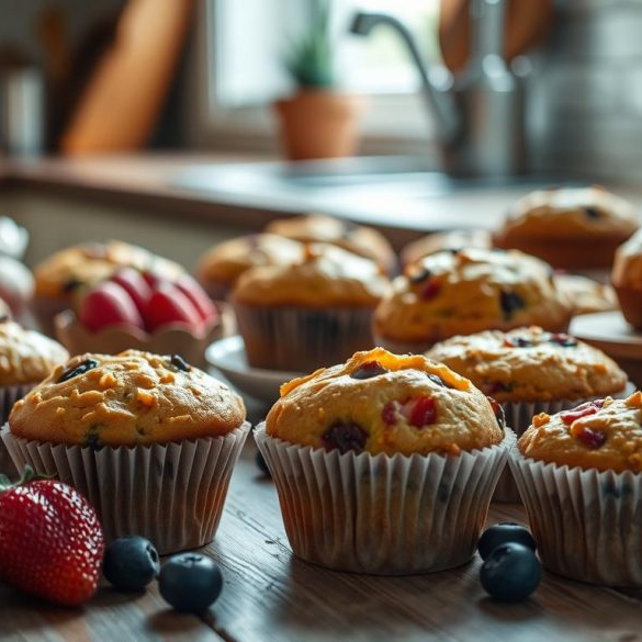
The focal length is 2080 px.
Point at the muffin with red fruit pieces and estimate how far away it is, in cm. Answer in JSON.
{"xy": [385, 463], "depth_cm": 61.3}
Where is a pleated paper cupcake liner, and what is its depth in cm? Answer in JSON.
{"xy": [382, 504], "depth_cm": 61.8}
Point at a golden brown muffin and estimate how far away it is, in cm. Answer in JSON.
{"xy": [385, 408], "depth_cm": 61.8}
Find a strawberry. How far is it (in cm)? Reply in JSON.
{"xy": [36, 536], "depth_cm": 58.2}
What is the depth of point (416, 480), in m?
0.615
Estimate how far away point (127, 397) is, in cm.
64.9
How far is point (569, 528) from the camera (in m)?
0.605
